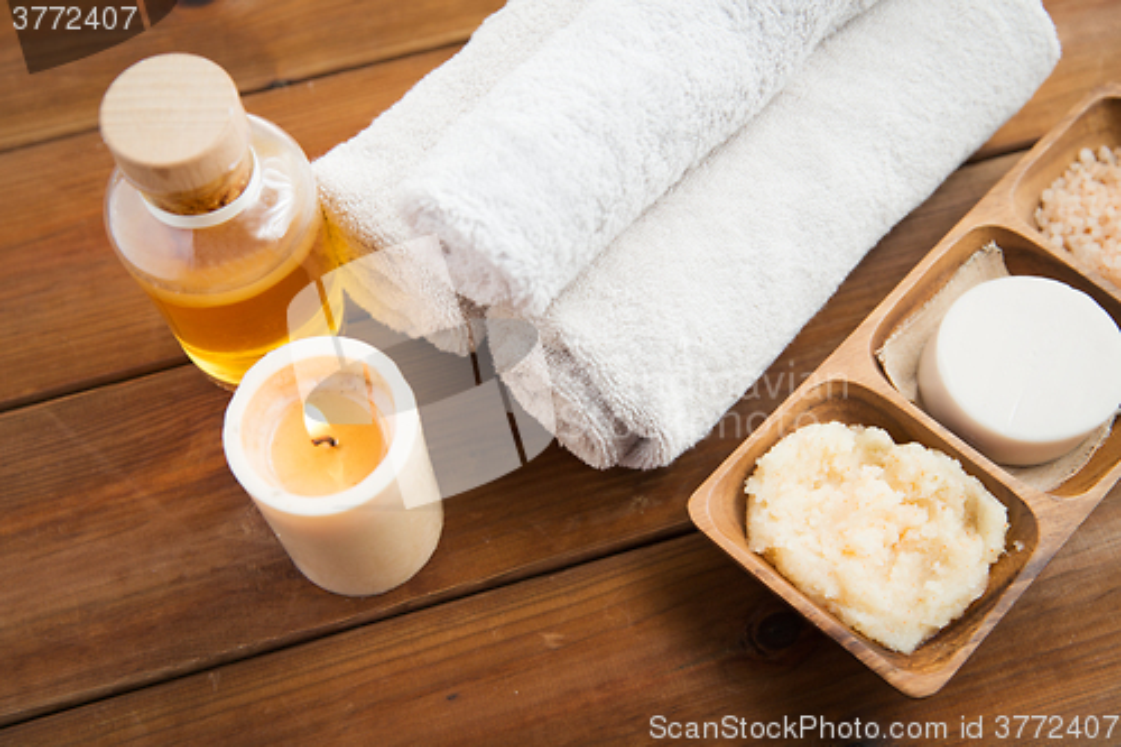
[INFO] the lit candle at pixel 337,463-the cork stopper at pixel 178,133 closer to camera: The cork stopper.
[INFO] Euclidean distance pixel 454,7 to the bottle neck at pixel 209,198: 19.9 centimeters.
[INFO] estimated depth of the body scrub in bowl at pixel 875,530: 35.5 centimeters.
